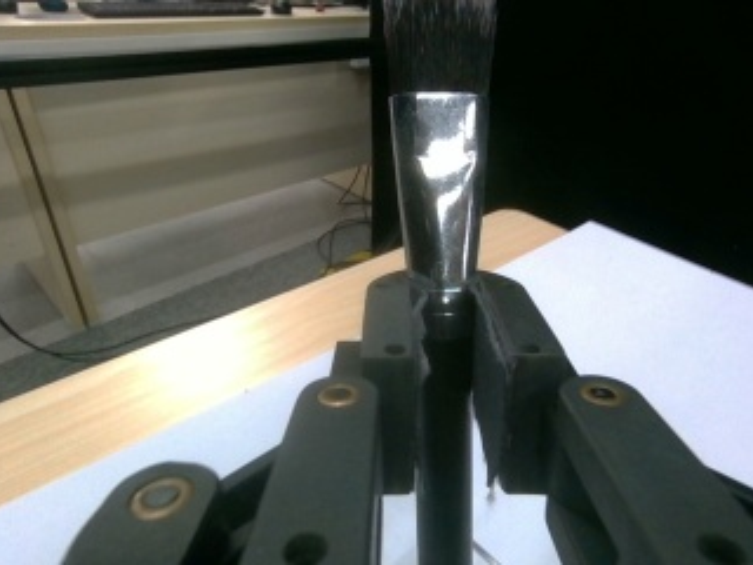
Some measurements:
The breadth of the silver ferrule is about 14 millimetres.
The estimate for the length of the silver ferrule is 32 millimetres.
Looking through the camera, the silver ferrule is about 82 millimetres away.
